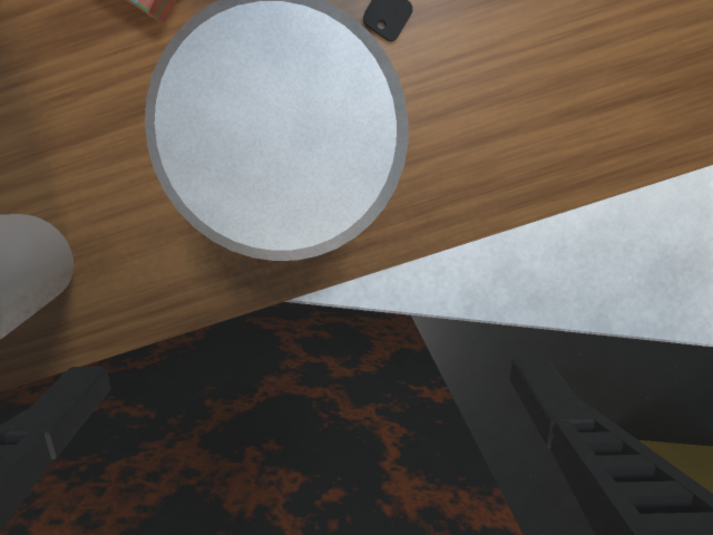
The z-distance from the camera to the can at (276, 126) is 0.131 meters.
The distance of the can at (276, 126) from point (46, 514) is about 0.522 meters.
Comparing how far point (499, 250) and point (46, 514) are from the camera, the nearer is point (499, 250).
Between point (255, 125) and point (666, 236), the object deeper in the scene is point (666, 236).
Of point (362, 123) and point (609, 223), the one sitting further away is point (609, 223).
